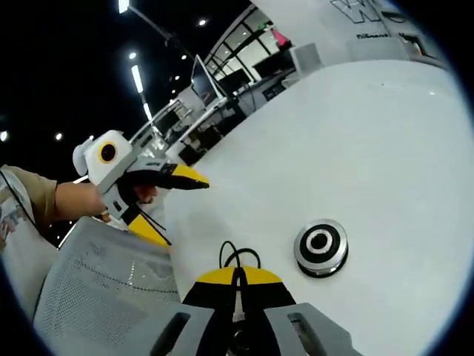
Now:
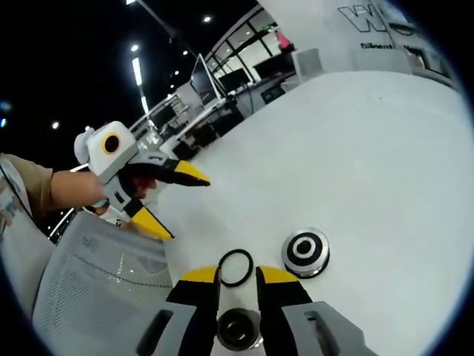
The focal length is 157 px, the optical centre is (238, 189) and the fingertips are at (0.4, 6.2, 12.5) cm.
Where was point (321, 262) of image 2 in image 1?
[339, 257]
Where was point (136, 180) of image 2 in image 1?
[136, 188]
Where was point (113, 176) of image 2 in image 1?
[112, 185]
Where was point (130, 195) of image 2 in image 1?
[128, 203]
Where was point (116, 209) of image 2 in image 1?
[114, 217]
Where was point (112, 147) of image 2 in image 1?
[109, 156]
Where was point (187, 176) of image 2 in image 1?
[185, 179]
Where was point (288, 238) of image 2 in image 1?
[300, 232]
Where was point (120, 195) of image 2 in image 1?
[118, 203]
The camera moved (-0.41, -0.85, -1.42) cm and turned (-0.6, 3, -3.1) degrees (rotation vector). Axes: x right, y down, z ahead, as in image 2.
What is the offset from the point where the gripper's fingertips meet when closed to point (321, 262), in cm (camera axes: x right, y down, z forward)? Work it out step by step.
Match in image 1: (339, 257)
Lens distortion: too large to triangulate
Estimated depth ~ 10.2 cm
Right of the camera ~ 6.5 cm
Down from the camera ~ 5.8 cm
Offset = (right, down, depth) - fingertips = (6.5, 5.8, 10.2) - (0.4, 6.2, 12.5) = (6.1, -0.4, -2.3) cm
Is that point where the fingertips would close? no
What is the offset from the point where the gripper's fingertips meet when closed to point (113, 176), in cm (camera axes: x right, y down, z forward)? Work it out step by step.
Match in image 1: (112, 185)
Lens distortion: too large to triangulate
Estimated depth ~ 16.6 cm
Right of the camera ~ -17.3 cm
Down from the camera ~ -1.7 cm
Offset = (right, down, depth) - fingertips = (-17.3, -1.7, 16.6) - (0.4, 6.2, 12.5) = (-17.7, -7.9, 4.1) cm
Is that point where the fingertips would close? no
